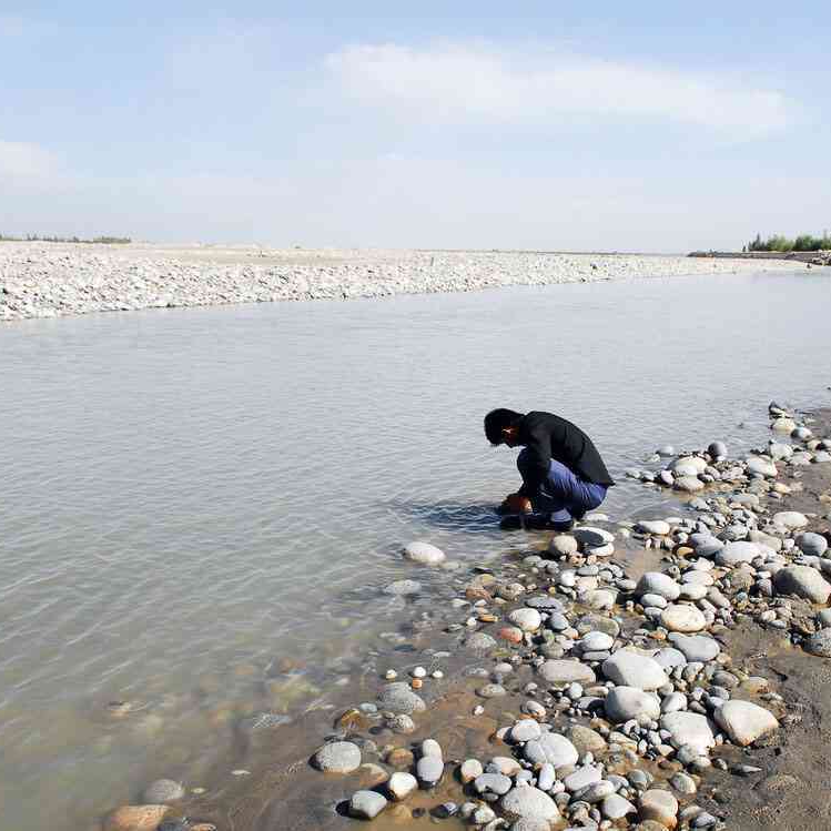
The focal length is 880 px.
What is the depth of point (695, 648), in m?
5.38
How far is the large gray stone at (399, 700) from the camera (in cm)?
482.8
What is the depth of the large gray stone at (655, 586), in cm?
614.5
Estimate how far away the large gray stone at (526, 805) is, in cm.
387.1
